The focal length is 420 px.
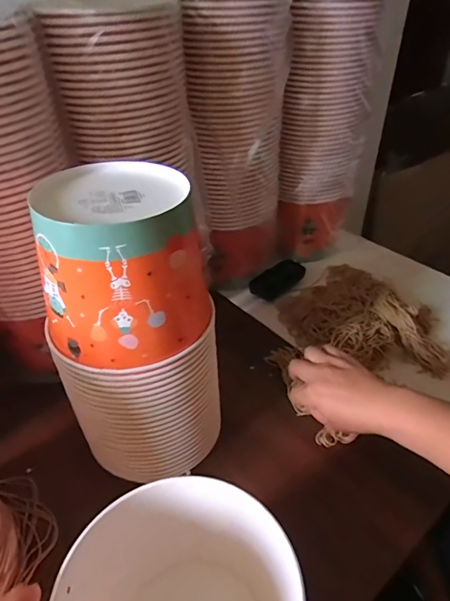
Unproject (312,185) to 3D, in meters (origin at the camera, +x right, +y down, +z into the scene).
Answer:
(0.144, -0.190, 0.699)

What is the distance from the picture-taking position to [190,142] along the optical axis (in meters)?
0.520

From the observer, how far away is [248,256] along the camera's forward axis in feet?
2.377

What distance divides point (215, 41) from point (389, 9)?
66.4 cm

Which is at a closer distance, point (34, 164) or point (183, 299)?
point (183, 299)

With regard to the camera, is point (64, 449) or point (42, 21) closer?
point (42, 21)

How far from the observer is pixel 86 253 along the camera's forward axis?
1.026 ft

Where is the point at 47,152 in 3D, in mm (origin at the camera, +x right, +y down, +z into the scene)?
(-180, -151, 430)

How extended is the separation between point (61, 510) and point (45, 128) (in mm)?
402

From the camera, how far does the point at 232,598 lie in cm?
38.4

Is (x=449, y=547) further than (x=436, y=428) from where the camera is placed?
Yes

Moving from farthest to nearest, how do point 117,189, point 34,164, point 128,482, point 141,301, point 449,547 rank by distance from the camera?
point 449,547
point 128,482
point 34,164
point 117,189
point 141,301

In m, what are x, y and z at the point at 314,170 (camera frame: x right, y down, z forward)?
(0.145, -0.211, 0.686)

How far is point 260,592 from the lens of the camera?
15.16 inches

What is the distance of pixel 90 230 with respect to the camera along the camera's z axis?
1.007ft

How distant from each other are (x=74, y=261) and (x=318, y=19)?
1.571 ft

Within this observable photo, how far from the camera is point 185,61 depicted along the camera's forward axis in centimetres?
51.7

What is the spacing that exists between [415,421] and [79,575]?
33.3 centimetres

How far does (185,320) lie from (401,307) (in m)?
0.394

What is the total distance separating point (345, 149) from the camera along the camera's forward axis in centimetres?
67.8

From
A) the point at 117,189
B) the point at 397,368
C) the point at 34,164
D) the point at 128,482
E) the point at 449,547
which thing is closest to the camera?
the point at 117,189

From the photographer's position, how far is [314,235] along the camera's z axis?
77.4 cm

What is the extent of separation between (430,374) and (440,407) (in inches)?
8.46
